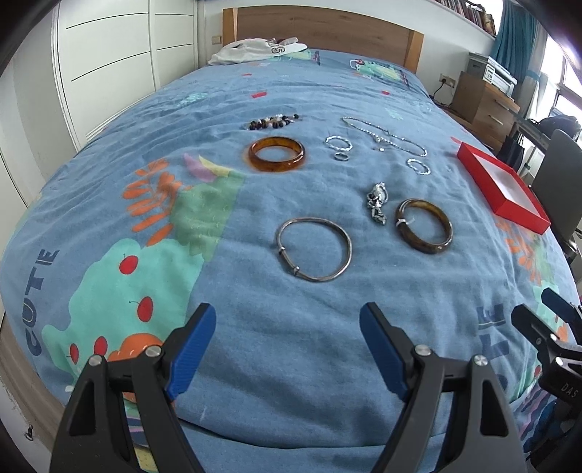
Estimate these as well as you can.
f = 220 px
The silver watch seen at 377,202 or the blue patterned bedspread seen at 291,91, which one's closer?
silver watch

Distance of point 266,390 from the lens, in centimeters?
12.6

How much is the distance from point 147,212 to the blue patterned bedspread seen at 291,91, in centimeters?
47.7

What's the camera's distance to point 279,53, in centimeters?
98.4

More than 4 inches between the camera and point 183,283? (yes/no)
yes

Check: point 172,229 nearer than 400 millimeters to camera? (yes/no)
yes

